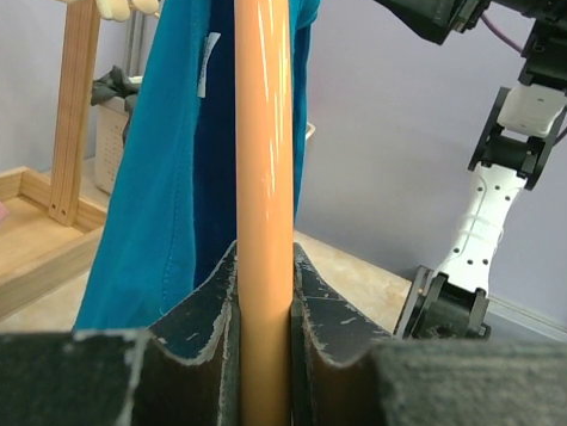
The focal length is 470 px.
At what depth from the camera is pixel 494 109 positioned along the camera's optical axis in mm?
630

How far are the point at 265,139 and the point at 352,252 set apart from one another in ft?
2.93

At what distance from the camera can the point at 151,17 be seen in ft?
3.25

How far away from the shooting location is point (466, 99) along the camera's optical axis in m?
0.80

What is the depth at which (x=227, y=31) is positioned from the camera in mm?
150

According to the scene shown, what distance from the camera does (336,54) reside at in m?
0.85

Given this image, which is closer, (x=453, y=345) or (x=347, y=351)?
(x=453, y=345)

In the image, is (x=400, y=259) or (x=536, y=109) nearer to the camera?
(x=536, y=109)

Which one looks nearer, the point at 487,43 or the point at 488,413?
the point at 488,413

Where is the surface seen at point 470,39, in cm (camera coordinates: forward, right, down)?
(76.5, 30.9, -28.6)

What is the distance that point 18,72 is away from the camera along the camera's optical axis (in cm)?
80.2

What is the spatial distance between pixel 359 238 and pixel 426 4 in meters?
0.61

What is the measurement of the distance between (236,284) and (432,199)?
82.3cm

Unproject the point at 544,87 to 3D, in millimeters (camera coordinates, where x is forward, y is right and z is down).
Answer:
(478, 267, -128)

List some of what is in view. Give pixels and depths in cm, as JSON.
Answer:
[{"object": "t-shirt", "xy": [164, 144], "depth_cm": 16.8}]

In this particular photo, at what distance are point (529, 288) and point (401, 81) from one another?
1.416 ft

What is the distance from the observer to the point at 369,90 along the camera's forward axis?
0.85 metres

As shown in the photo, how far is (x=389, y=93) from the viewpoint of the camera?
0.84 metres
